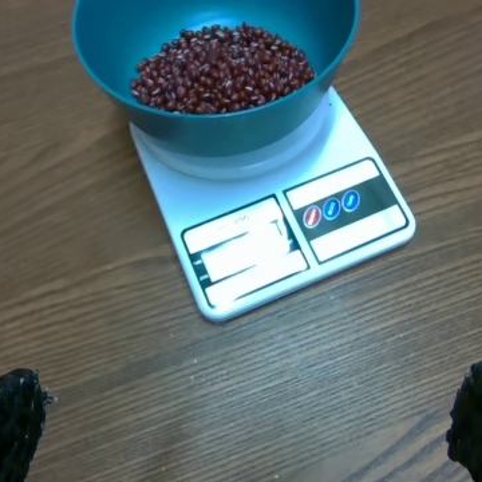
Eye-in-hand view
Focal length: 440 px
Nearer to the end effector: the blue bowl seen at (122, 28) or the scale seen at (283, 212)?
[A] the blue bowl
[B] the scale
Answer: [B]
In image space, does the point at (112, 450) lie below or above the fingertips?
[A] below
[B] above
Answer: [A]
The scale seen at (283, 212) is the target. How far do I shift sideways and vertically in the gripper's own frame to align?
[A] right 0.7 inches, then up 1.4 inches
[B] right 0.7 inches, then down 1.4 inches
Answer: [B]
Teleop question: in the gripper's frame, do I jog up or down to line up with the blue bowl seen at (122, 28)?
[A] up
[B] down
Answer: [A]
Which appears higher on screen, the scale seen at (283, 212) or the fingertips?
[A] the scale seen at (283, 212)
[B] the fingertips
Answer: [A]
